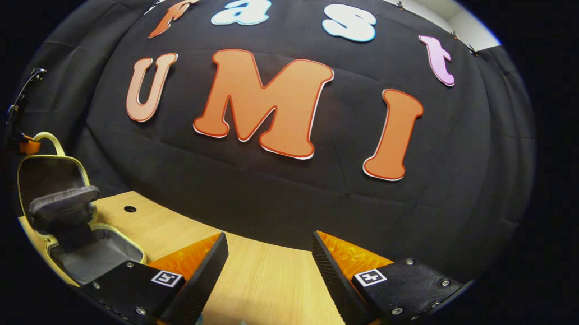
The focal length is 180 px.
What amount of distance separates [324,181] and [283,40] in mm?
488

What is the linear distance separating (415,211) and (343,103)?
0.489 metres

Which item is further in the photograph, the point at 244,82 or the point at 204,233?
the point at 204,233

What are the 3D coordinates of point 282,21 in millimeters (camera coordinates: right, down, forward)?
(-5, -520, 419)

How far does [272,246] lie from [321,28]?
2.784 ft

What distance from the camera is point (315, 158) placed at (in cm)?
47.9

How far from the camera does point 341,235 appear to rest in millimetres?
555

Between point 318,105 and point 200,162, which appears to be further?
point 200,162

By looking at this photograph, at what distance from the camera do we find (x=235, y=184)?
0.512 m

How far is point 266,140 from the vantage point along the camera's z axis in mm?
470

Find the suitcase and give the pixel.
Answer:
(75,217)

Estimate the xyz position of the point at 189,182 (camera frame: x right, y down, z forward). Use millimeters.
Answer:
(-319, 79, 522)

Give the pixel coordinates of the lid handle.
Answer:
(59, 147)

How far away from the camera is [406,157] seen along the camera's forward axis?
47.1cm

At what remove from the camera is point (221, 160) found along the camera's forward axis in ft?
1.617

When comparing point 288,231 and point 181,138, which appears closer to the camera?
point 181,138

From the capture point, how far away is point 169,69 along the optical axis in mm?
441

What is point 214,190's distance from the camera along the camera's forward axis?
0.524 metres

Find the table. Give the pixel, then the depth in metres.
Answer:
(266, 284), 0.387 metres

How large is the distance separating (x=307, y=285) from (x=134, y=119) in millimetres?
857
